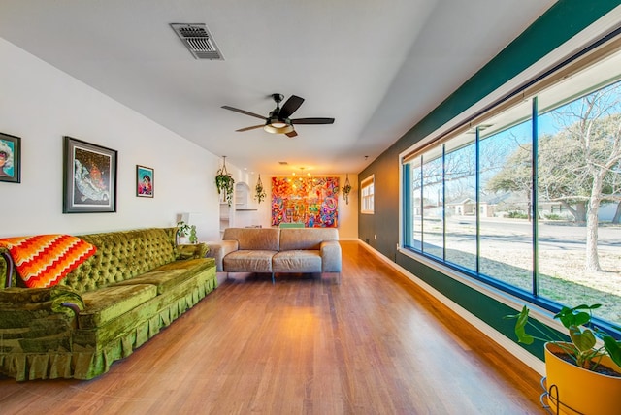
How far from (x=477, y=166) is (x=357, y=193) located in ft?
20.5

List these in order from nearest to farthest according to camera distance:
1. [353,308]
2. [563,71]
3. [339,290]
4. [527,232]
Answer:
[563,71], [527,232], [353,308], [339,290]

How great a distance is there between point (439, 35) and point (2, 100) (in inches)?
139

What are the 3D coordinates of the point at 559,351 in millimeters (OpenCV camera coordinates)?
(1405, 814, 1343)

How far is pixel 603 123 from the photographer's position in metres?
1.43

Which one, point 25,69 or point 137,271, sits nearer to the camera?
point 25,69

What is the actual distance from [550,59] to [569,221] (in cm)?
111

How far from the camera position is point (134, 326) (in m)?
1.97

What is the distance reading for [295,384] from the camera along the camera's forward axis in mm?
1606

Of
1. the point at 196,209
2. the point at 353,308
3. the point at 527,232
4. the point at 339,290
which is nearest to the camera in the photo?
the point at 527,232

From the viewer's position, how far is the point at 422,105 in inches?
121

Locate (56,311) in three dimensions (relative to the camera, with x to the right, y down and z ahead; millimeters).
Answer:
(-1707, 702, 1600)

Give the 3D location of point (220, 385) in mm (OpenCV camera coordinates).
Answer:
(-606, 1201, 1604)

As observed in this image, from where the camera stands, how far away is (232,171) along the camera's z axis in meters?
7.08

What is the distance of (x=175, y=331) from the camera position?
2324 millimetres

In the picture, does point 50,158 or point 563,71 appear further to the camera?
point 50,158

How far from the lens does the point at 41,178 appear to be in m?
2.21

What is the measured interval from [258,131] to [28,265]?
10.4 ft

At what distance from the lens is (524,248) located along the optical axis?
6.48 ft

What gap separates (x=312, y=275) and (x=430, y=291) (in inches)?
73.8

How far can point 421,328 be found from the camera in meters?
2.33

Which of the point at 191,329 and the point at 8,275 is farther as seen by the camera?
the point at 191,329

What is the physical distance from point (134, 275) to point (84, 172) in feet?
4.12
